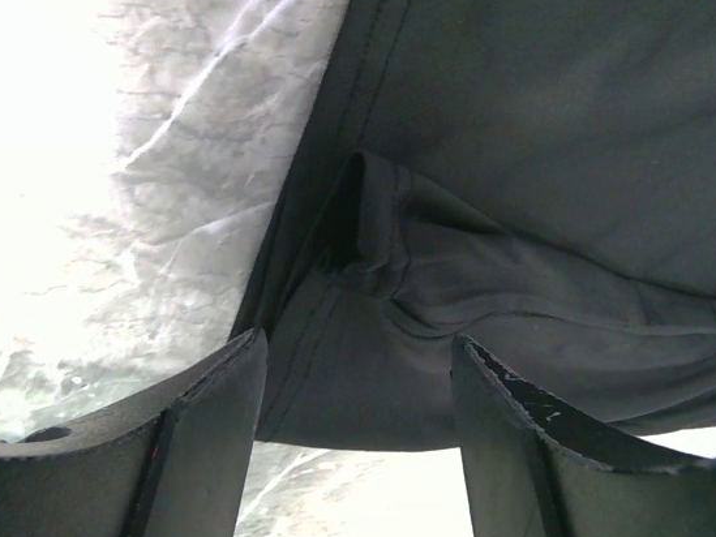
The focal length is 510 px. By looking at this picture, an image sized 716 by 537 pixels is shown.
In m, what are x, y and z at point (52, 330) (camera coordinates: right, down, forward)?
(-0.096, 0.020, 0.163)

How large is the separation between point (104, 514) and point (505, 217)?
0.157 meters

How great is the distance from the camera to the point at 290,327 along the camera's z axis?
0.600 feet

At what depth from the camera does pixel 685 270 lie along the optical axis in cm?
23.3

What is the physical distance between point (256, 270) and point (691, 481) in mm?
144

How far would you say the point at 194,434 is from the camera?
0.305ft

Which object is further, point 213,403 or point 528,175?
point 528,175

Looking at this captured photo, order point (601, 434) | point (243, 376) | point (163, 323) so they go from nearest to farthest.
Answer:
point (601, 434)
point (243, 376)
point (163, 323)

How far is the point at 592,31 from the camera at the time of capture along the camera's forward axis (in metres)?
0.154

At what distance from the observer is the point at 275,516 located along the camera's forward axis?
0.851 ft

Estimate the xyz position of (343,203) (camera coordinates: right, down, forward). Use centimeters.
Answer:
(-0.4, -2.0, 15.9)

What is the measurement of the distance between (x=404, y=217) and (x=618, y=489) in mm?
128

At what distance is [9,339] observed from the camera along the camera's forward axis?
0.161 meters

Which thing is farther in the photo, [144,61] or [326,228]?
[326,228]

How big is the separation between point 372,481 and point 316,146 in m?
0.189

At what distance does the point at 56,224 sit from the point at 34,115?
0.031m

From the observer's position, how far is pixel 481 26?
144mm

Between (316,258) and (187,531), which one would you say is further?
(316,258)

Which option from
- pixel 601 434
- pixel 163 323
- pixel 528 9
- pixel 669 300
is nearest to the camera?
pixel 601 434

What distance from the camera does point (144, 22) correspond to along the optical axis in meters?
0.123

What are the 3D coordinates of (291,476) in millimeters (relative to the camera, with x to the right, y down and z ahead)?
(-32, 100, 243)

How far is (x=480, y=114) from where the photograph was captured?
6.29 inches

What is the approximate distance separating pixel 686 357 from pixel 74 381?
0.278 m
